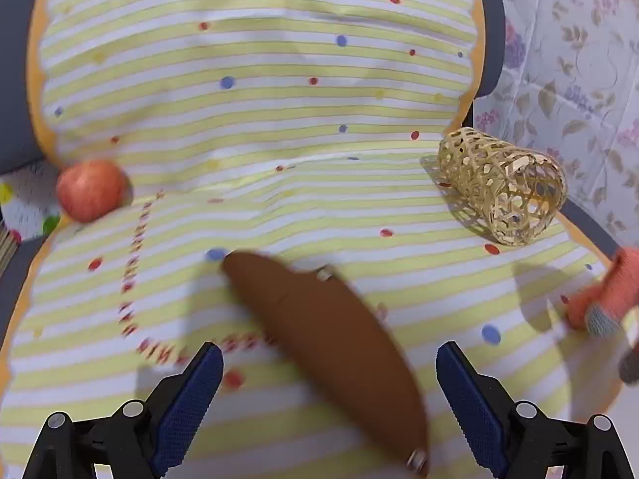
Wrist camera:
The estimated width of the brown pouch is 5 cm.
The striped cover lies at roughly 27 cm from the camera.
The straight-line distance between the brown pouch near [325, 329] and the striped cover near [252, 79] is 27 cm.
